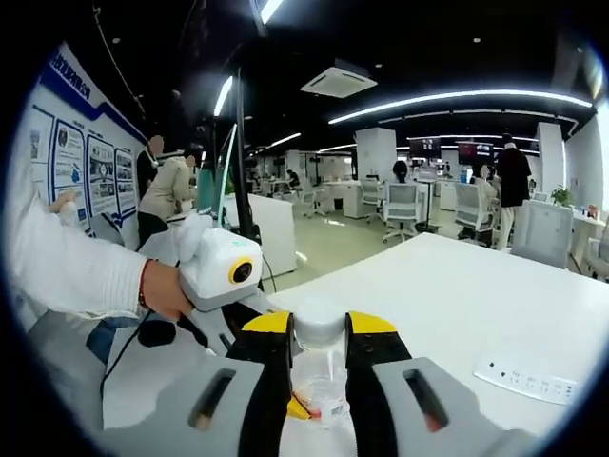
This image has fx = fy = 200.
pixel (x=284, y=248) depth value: 6.5 ft.
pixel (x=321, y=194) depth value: 15.4 ft.
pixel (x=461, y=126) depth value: 12.3 ft.
